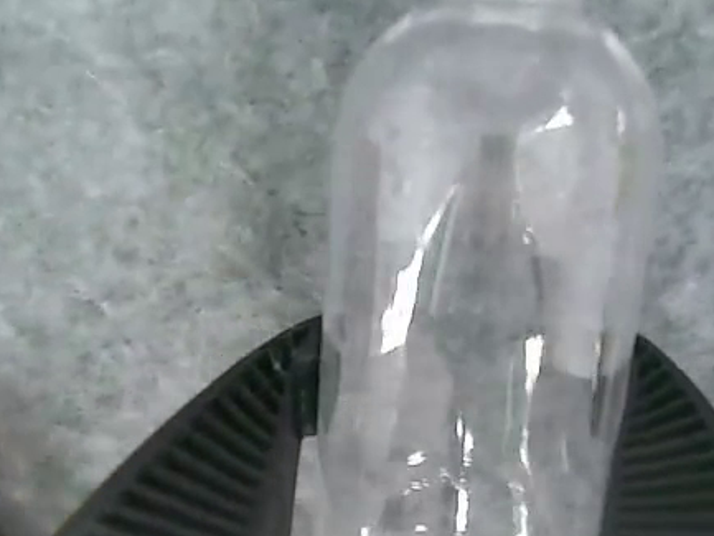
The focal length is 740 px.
Of the point at column 185, row 314 and the point at column 556, row 35, the one nearer the lens is the point at column 556, row 35.
The camera's distance to the point at column 182, row 333 comes out to 13.6 centimeters.
The estimated depth of the point at column 615, row 304 from the camera is 11.7 centimeters.
The camera depth at the point at column 477, row 0 is 10.7 centimeters.
Between the point at column 477, row 51 and the point at column 231, row 249, the one more in the foreground is the point at column 477, row 51.
Measured in 3D, the distance from the point at column 231, row 249 to the point at column 477, row 51 is 5.3 centimeters.
